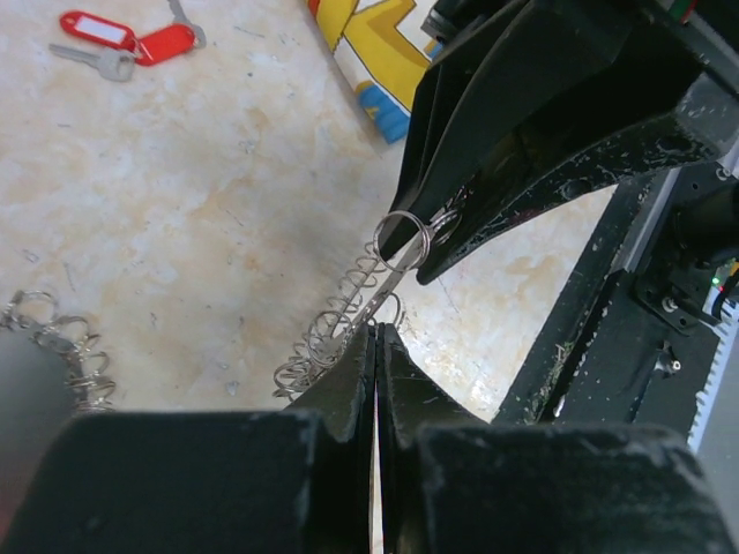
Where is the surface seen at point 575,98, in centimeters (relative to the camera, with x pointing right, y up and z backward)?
(6.0, 5.4, -13.5)

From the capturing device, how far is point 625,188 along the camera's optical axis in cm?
44.8

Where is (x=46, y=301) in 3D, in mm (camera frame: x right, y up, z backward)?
(-198, -14, -268)

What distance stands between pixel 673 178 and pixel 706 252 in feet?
0.310

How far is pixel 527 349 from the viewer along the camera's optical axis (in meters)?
0.355

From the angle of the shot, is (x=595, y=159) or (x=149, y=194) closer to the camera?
(x=595, y=159)

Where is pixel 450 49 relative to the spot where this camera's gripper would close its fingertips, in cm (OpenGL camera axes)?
(2.6, 10.2, -1.3)

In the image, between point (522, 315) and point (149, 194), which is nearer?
point (149, 194)

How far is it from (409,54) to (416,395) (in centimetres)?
34.1

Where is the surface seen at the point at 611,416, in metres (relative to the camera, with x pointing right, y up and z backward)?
(0.188, -0.110, -0.357)

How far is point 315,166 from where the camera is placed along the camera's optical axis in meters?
0.342

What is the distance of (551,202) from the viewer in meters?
0.150

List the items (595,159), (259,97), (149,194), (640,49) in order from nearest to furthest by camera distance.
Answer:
(640,49) → (595,159) → (149,194) → (259,97)

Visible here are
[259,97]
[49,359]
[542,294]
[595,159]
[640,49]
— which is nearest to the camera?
[640,49]

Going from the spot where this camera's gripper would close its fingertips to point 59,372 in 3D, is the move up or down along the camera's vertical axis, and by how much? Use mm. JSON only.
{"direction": "down", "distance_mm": 36}

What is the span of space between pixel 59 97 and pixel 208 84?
0.318 ft

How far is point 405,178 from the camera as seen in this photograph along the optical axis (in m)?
0.187

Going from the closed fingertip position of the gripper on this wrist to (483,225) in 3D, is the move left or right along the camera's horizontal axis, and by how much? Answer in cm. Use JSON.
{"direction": "right", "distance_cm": 3.8}

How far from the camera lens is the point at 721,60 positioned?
0.104 m

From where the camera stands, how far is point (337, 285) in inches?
12.75

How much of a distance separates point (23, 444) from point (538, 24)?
31.2cm

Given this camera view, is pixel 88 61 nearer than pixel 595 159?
No

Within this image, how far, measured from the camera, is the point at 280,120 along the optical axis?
1.124ft

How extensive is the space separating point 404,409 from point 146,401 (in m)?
0.244

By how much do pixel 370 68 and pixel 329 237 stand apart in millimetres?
138

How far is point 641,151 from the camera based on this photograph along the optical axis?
12.0 centimetres

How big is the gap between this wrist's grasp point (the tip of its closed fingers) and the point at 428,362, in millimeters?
189
